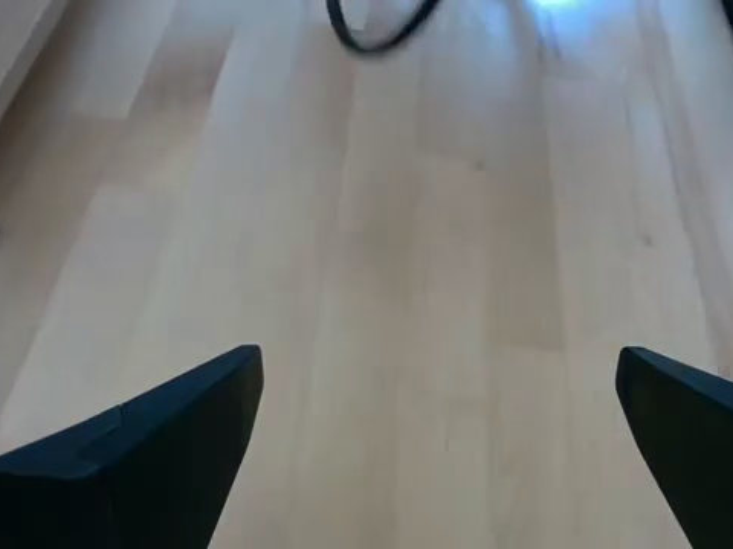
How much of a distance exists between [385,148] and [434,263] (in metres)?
0.09

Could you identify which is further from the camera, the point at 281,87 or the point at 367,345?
the point at 281,87

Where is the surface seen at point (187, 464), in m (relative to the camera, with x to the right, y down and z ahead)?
(-0.028, 0.029, 0.077)

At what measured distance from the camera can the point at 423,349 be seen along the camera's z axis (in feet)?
0.89

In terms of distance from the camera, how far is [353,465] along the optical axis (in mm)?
240

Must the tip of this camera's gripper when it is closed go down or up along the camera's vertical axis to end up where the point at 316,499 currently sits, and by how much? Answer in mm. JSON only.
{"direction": "down", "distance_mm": 86}

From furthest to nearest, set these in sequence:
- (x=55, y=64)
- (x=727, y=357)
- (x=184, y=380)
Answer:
(x=55, y=64), (x=727, y=357), (x=184, y=380)

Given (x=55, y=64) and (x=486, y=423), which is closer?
(x=486, y=423)

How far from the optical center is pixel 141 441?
66mm

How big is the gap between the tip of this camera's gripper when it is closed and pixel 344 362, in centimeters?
15.9

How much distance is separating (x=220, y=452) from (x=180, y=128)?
282mm

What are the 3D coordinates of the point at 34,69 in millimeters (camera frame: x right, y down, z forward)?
(-217, -135, 334)

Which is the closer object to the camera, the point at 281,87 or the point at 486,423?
the point at 486,423

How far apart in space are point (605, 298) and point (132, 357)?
26.9 cm

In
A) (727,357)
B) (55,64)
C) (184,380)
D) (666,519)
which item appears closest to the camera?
(184,380)

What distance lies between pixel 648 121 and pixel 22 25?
0.42 m

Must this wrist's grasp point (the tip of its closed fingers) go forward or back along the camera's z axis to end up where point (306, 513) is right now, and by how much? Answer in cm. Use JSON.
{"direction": "forward", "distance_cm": 12.1}

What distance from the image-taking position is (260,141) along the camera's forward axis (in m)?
0.32

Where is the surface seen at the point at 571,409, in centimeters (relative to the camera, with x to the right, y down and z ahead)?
(11.2, 7.4, 26.2)

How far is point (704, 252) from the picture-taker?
31.7cm

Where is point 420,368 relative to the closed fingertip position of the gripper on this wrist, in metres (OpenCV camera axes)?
(0.014, 0.030, 0.157)

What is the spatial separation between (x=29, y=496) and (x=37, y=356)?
0.24m

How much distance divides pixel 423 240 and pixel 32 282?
0.707ft

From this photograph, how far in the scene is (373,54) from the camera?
0.37 meters

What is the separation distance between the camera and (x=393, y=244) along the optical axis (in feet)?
0.98

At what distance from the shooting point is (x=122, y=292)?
0.27m

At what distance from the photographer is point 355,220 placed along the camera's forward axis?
11.94 inches
